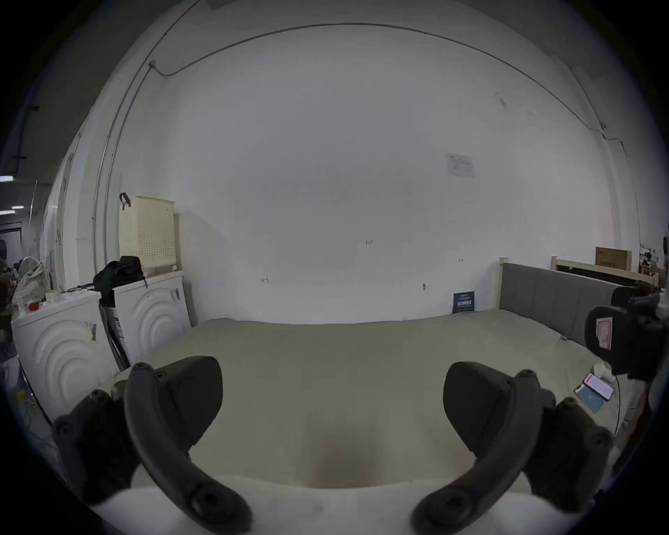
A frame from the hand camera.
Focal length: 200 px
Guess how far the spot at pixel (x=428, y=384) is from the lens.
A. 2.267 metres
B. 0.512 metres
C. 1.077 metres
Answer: B. 0.512 metres
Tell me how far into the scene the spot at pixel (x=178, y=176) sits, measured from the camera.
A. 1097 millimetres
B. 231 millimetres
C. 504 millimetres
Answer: A. 1097 millimetres
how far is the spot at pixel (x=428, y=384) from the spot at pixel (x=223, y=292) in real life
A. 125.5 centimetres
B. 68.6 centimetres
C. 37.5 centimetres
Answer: A. 125.5 centimetres
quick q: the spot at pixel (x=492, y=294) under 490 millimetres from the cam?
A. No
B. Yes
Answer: A. No
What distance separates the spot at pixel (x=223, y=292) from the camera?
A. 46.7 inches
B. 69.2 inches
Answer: A. 46.7 inches
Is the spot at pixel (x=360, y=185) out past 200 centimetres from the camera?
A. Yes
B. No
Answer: B. No
